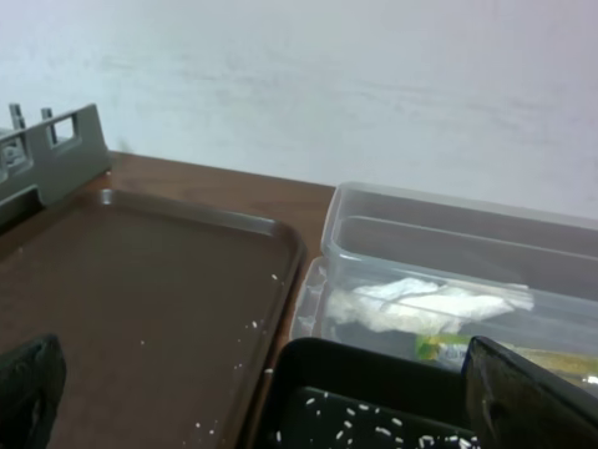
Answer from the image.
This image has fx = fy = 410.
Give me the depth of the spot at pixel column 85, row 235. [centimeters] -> 43.0 centimeters
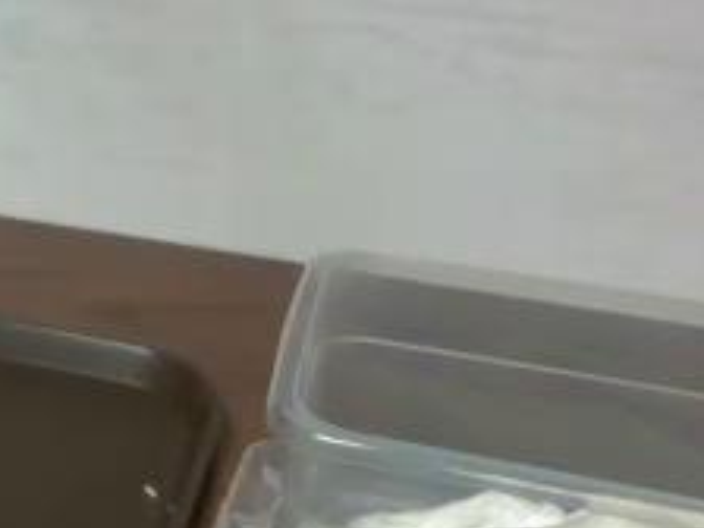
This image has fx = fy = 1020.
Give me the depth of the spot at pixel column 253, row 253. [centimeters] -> 62.8 centimeters
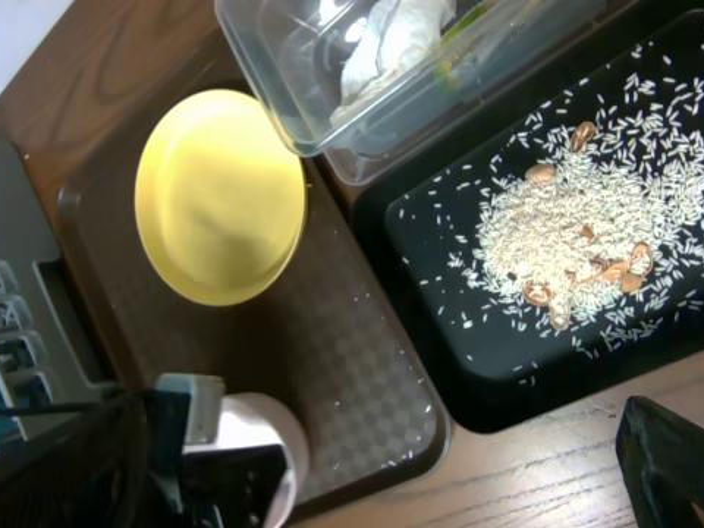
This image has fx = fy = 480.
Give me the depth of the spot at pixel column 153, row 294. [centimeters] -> 48.2 centimeters
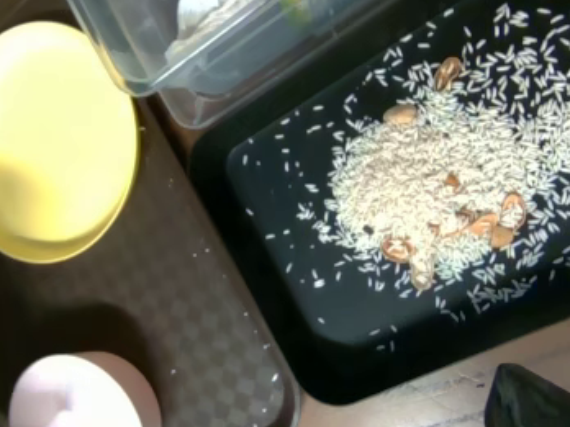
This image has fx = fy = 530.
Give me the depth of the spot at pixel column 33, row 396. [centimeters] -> 39.6 centimeters
